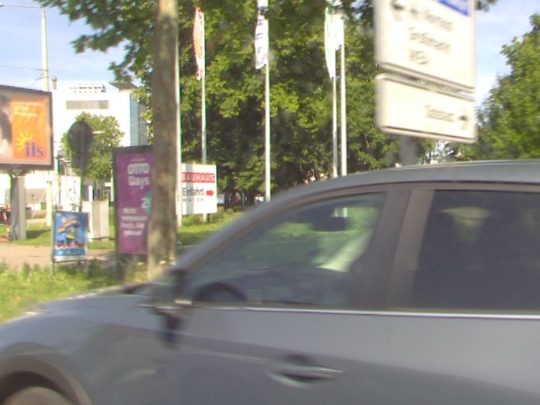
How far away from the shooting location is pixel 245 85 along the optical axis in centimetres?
4548

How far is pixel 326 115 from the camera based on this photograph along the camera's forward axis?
4152 centimetres

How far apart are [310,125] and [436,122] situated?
1546 inches

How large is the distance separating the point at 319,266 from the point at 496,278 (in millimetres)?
1358

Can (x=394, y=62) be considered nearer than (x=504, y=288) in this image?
No

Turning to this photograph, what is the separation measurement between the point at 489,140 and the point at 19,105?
1721cm

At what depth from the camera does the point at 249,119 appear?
5003cm

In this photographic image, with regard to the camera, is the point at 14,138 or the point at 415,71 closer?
the point at 415,71

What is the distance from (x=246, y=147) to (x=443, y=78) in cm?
4460

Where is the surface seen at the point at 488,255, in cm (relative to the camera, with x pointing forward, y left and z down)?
(266, -98, 23)

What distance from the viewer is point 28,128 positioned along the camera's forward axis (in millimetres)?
23478

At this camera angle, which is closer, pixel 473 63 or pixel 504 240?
pixel 504 240

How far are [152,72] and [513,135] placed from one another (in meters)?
7.48

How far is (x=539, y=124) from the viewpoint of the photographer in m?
12.2

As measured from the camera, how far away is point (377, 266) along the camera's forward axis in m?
2.03

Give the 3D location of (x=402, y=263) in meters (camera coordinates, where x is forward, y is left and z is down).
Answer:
(1.92, -0.42, 0.19)

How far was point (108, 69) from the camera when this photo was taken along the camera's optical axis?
868 cm

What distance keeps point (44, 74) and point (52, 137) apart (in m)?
9.55

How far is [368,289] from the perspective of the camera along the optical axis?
3634 mm

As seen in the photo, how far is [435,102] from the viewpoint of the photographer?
621cm

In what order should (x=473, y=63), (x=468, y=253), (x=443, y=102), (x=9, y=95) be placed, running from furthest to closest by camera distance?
(x=9, y=95) → (x=473, y=63) → (x=443, y=102) → (x=468, y=253)

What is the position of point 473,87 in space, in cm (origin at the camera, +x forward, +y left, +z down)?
(684, -232, -126)

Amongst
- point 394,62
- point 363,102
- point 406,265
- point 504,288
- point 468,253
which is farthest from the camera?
point 363,102
